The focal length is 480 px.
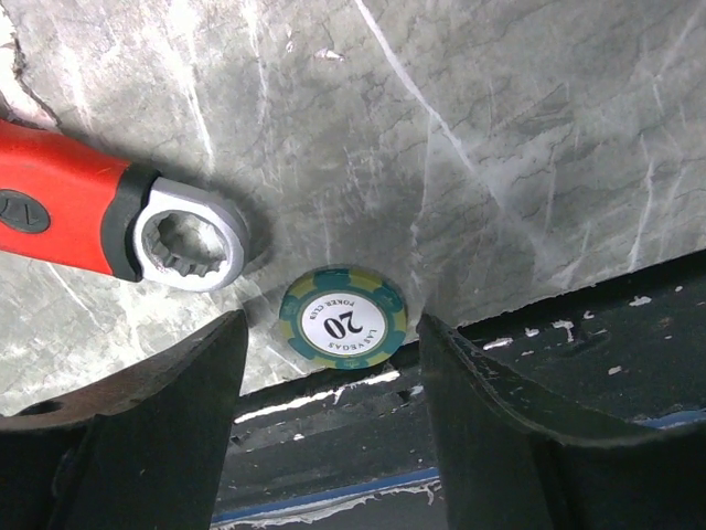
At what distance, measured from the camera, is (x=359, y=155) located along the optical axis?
118mm

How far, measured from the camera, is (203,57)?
106 millimetres

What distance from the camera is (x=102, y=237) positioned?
0.391 feet

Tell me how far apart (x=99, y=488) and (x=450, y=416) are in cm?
6.8

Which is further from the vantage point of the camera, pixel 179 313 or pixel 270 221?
pixel 179 313

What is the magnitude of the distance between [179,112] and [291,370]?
0.093 meters

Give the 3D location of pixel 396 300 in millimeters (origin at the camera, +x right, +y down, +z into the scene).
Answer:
(13, 11, 142)

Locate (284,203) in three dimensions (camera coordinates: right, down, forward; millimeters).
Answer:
(-18, -16, 128)

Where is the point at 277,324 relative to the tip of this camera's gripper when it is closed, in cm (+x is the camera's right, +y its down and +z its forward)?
(-1.8, 0.1, 0.5)

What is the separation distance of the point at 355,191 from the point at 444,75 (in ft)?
0.116

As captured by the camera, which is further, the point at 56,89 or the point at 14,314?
the point at 14,314

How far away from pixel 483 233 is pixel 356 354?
0.057 meters

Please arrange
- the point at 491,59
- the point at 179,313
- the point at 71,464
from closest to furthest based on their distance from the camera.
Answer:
1. the point at 71,464
2. the point at 491,59
3. the point at 179,313

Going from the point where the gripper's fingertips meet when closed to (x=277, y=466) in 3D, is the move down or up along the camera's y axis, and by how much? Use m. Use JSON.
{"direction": "down", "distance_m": 0.068}

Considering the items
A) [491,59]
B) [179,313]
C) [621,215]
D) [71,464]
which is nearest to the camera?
[71,464]

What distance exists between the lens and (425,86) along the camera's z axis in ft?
0.352

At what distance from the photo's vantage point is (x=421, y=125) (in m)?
0.113

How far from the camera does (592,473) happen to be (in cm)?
4.8

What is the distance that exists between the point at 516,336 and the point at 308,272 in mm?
69

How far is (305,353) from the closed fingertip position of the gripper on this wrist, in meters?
0.016

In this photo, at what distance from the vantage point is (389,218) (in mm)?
128

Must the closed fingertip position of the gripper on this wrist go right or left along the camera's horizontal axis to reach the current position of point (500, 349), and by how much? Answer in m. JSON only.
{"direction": "right", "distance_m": 0.054}

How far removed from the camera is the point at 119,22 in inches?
4.05

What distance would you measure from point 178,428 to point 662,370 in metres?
0.151

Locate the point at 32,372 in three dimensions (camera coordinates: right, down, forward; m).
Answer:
(-0.121, 0.040, 0.177)

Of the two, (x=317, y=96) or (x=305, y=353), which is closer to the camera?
(x=317, y=96)

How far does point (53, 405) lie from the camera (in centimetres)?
7.6
